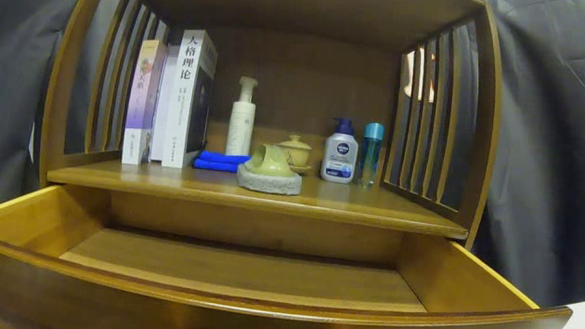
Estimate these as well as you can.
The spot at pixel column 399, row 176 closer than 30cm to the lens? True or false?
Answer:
False
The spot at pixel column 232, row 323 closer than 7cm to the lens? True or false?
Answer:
False
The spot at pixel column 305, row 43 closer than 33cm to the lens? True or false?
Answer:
False
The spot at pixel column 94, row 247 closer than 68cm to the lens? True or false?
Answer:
True
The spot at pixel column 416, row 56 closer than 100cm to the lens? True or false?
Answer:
True
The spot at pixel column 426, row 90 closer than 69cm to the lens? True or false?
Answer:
True
